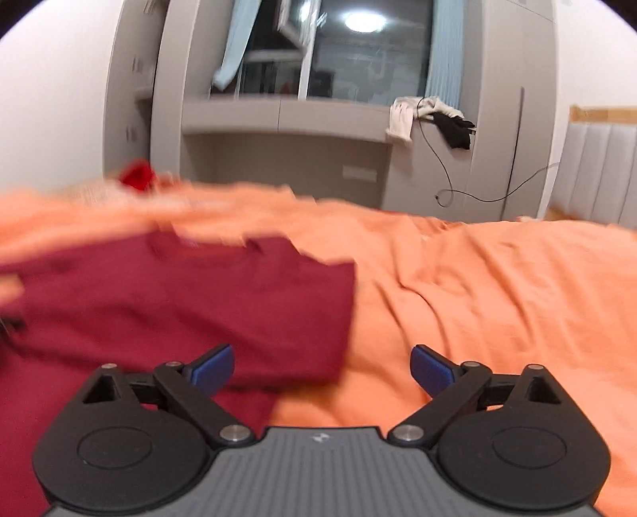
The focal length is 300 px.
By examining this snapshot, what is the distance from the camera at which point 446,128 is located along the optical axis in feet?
4.621

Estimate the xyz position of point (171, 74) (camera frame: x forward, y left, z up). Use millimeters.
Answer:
(1496, 1052, 1413)

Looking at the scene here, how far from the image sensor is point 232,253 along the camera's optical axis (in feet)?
1.368

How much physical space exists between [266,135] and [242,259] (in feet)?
6.865

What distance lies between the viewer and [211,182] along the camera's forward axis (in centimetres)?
225.4

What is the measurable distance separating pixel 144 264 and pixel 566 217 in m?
1.401

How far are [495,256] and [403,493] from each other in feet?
1.311

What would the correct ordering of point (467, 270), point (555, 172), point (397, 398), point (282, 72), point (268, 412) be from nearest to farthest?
point (268, 412)
point (397, 398)
point (467, 270)
point (555, 172)
point (282, 72)

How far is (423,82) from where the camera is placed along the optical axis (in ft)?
6.594

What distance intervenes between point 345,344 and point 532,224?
37.6 cm

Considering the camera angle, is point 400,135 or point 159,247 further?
point 400,135

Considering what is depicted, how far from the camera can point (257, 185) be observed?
2.319 m

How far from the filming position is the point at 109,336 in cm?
22.2

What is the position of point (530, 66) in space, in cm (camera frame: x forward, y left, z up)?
(111.8, -128.1, 130.4)

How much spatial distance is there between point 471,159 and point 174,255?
165.8cm

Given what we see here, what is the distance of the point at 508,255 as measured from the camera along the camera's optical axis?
0.355 m

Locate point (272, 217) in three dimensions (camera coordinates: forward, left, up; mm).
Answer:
(594, 103, 124)

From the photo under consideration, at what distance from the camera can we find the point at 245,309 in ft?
0.952

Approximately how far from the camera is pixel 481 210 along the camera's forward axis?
5.152ft

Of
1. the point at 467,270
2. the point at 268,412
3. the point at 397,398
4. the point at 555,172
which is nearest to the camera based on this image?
the point at 268,412

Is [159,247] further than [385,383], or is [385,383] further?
[159,247]

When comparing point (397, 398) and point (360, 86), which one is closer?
point (397, 398)

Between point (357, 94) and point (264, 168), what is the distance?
100.9 centimetres
